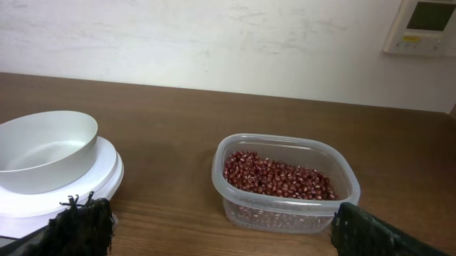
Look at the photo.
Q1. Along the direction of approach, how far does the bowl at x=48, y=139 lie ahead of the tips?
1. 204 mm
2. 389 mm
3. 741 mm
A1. 1

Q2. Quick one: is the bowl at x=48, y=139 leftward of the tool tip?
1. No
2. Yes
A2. 2

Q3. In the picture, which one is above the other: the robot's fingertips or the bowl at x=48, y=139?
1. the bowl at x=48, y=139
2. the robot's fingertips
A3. 1

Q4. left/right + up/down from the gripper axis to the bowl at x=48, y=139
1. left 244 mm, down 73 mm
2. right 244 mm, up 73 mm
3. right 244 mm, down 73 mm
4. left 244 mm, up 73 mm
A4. 1

